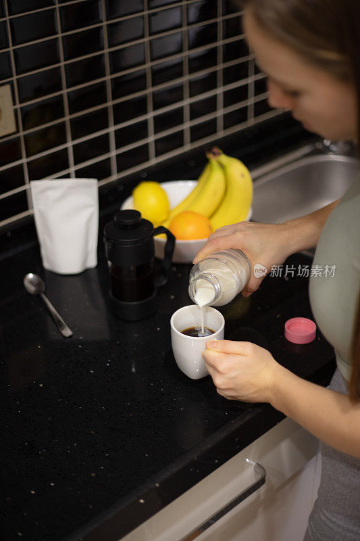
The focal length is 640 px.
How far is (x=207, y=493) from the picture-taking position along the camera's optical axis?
38.5 inches

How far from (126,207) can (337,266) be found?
677mm

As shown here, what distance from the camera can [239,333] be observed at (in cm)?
117

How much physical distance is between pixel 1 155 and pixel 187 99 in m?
0.54

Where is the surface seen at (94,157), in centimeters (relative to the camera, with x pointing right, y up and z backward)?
(-20, 26, -148)

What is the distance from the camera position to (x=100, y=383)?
3.47ft

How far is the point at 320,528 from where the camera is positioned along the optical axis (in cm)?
104

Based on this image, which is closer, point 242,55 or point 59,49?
point 59,49

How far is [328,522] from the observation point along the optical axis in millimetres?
1030

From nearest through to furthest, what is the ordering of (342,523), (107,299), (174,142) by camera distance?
1. (342,523)
2. (107,299)
3. (174,142)

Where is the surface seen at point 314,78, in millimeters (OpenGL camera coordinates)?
(135, 193, -648)

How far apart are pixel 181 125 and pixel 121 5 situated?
0.36 metres

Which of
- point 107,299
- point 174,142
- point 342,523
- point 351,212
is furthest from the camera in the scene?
point 174,142

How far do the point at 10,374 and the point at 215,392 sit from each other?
13.5 inches

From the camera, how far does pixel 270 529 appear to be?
46.4 inches

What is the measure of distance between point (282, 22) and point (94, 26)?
0.82 m

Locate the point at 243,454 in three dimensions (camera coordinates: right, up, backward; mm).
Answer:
(100, -289, -1017)

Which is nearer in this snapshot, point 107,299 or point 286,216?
point 107,299

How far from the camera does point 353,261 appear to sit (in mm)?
821

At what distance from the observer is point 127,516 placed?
0.86 metres

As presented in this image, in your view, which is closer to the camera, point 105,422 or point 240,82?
point 105,422

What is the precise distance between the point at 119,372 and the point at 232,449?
23 centimetres

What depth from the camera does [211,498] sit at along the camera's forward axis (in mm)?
989
